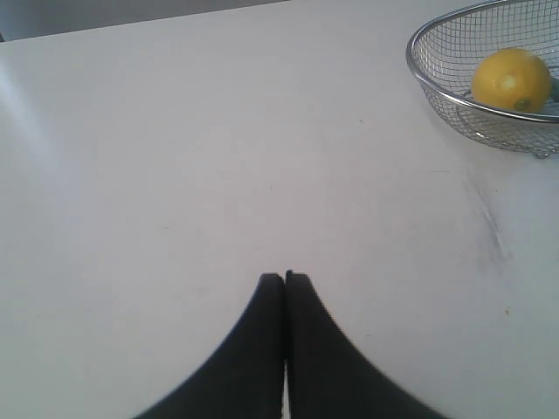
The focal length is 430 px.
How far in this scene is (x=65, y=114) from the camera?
464 millimetres

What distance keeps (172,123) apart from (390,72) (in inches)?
9.38

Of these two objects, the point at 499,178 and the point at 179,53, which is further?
the point at 179,53

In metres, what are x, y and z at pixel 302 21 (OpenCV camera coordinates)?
(0.034, -0.235, 0.601)

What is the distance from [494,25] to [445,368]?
35.7 centimetres

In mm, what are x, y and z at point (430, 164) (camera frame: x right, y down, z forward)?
(122, -21, 346)

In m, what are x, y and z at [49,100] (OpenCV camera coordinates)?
(-0.260, -0.102, 0.493)

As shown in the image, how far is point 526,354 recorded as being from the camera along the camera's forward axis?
0.223 metres

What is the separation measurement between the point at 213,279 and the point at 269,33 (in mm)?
407

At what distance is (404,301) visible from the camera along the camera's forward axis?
253 mm

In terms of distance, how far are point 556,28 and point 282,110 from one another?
0.291 metres

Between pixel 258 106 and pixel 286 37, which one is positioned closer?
pixel 258 106

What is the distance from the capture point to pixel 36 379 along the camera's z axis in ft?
0.789

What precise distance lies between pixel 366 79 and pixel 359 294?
0.276 m

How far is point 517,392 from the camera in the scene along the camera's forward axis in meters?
0.209

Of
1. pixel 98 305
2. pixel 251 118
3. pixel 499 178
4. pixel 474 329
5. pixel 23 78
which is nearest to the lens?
pixel 474 329

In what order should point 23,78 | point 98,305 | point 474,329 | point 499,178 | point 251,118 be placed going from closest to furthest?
point 474,329
point 98,305
point 499,178
point 251,118
point 23,78

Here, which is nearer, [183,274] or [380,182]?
[183,274]

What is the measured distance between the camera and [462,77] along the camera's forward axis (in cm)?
42.2

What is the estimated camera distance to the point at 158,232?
1.035 ft

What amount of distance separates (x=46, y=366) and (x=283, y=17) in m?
0.530

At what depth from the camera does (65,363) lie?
245mm

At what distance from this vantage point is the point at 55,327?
26.4 cm
